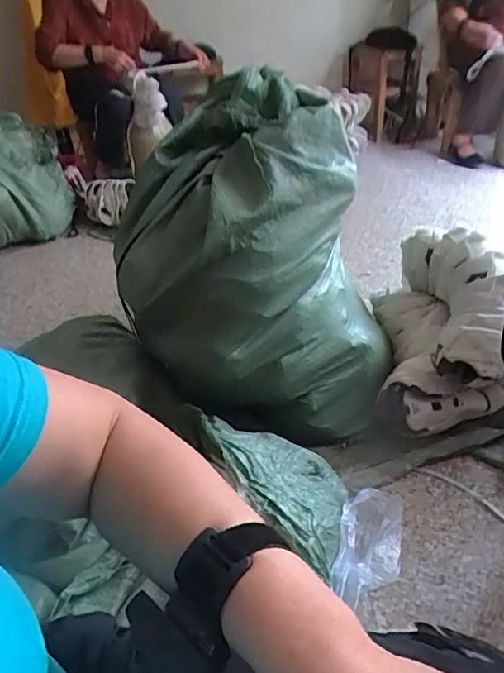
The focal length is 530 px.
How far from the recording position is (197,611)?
0.920 feet

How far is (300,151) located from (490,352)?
18.74 inches

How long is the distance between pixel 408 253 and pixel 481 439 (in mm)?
424

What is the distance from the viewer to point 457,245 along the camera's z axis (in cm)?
103.6

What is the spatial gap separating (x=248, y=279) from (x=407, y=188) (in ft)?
5.686

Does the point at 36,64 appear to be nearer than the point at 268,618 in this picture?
No

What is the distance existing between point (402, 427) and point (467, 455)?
0.141 m

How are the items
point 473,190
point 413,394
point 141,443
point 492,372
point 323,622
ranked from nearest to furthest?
point 323,622 < point 141,443 < point 492,372 < point 413,394 < point 473,190

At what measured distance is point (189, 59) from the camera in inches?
85.94

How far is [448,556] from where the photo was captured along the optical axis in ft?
2.808

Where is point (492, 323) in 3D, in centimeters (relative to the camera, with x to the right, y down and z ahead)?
(42.1, -2.2, 92.5)

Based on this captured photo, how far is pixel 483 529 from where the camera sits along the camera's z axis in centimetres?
89.0

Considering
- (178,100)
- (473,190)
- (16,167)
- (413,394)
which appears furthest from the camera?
(473,190)

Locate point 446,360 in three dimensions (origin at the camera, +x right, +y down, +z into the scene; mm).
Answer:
(351, 44, 952)

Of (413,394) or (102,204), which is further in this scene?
(102,204)

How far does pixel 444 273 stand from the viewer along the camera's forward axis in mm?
1049

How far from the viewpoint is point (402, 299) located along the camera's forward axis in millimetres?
1143

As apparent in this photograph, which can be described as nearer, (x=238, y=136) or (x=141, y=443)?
(x=141, y=443)

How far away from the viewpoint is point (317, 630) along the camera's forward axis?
0.243 metres

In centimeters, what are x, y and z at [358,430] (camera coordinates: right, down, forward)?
(20.7, 18.3, 102.8)

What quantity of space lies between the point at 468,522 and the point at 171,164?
813 millimetres

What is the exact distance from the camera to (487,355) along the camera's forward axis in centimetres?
90.8

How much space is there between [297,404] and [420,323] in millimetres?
312
